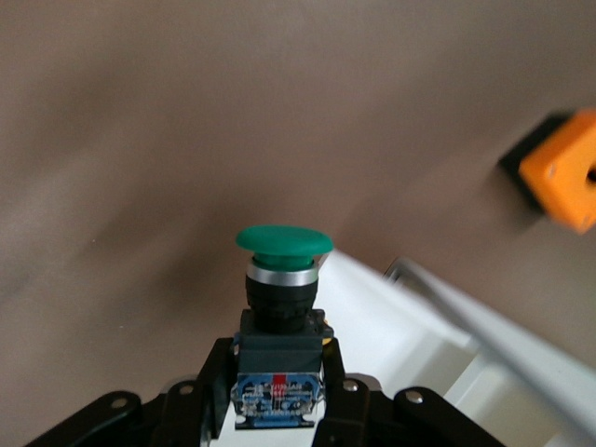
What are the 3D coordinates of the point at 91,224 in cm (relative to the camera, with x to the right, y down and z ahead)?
(-19.3, 0.0, 33.1)

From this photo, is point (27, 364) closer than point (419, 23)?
No

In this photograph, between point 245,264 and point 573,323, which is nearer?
point 245,264

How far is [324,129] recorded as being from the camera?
0.332m

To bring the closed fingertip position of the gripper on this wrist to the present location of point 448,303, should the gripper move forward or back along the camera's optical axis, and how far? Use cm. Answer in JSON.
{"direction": "forward", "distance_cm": 13.6}

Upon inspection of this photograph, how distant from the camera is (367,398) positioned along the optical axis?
0.111 metres

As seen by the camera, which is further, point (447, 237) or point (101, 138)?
point (447, 237)

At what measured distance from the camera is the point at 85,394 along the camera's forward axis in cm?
38.4

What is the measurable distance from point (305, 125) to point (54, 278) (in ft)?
0.919

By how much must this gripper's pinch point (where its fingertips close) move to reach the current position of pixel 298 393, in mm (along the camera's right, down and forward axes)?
(10, 6, -25)

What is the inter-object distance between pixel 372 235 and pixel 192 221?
7.05 inches

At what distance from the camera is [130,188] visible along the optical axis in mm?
326

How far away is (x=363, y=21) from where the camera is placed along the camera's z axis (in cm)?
30.7

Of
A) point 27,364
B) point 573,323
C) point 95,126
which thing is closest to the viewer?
point 95,126

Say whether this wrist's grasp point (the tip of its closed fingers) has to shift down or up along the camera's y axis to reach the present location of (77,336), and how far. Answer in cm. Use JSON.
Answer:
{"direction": "down", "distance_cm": 5.4}

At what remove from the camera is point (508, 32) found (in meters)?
0.323

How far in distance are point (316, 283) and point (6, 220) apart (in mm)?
325

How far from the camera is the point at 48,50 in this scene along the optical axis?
28.5 centimetres

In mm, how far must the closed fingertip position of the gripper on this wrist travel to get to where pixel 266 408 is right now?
28

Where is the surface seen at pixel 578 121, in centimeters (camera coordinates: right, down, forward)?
(24.8, -9.2, 31.8)

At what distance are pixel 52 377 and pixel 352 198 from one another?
1.186 feet

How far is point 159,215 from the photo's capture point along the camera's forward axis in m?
0.337

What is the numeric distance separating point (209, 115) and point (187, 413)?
266 mm

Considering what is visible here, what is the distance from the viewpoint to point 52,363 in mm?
369

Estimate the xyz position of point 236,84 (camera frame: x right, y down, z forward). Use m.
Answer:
(-0.055, -0.122, 0.310)

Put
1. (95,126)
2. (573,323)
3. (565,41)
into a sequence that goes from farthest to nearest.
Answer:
(573,323)
(565,41)
(95,126)

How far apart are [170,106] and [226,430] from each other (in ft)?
0.831
